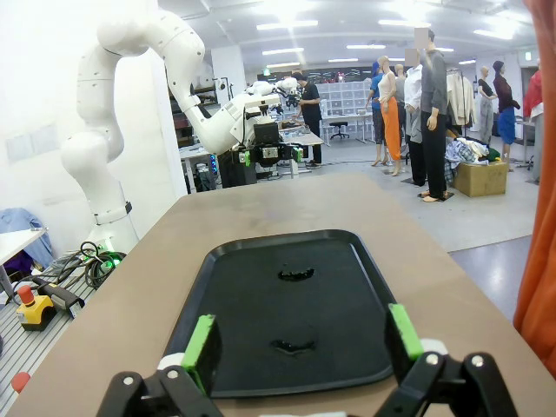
1. Can you tell if the spot at pixel (445, 43) is more than 3 metres away from the camera? Yes or no?
yes
2. What is the depth value of the spot at pixel (361, 21)?
approximately 4.36 metres
3. I'd like the distance from the camera to the spot at pixel (242, 215).
approximately 0.72 metres
4. For the log: distance between the spot at pixel (465, 53) and the spot at pixel (65, 268)?
approximately 7.42 metres
5. I'd like the distance from the camera to the spot at pixel (264, 393).
approximately 0.25 metres
6. What is the direct line distance between the spot at pixel (264, 393) and the spot at pixel (242, 215)?
approximately 0.51 metres
7. Verify: the spot at pixel (65, 268) has smaller depth from the camera than the spot at pixel (505, 295). Yes or no?
yes
